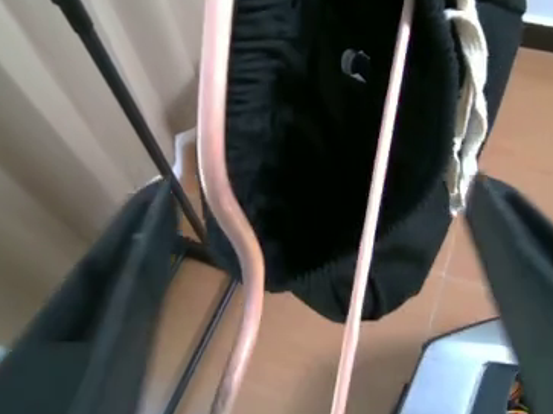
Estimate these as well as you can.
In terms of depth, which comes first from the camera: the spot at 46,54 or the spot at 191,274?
The spot at 46,54
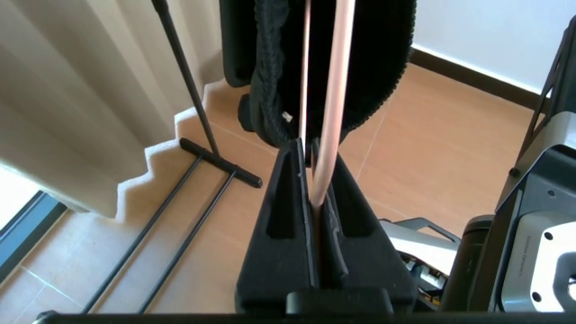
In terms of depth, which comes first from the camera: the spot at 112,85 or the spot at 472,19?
The spot at 112,85
